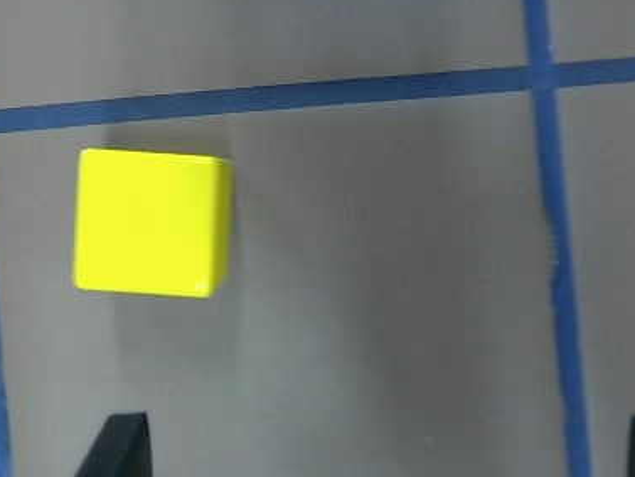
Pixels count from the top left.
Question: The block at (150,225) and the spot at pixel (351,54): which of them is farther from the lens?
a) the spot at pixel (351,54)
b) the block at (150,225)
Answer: a

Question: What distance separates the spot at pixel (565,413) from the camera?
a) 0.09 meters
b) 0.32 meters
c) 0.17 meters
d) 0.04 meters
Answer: b

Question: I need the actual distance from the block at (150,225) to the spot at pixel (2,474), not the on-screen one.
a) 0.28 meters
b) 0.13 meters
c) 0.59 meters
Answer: b

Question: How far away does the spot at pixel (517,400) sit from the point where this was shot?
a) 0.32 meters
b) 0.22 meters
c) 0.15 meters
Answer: a

